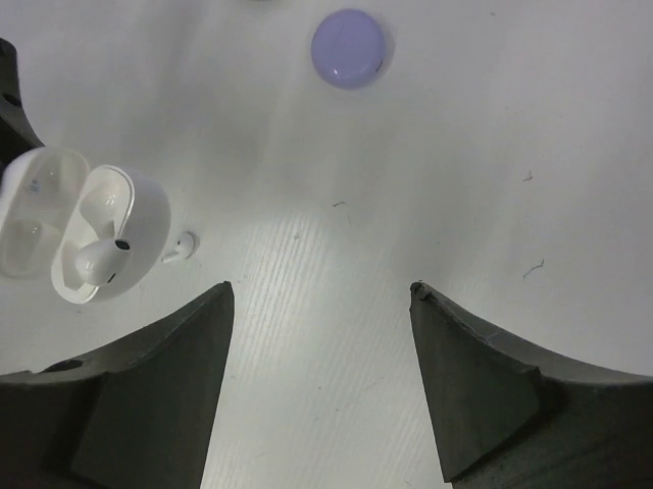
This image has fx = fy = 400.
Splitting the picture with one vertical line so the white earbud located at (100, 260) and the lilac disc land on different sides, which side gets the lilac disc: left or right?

right

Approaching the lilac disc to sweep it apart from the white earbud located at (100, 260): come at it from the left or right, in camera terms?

left

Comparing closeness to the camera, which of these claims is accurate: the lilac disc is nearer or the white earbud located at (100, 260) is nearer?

the white earbud is nearer

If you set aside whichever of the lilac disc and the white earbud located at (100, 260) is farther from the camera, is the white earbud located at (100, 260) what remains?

yes

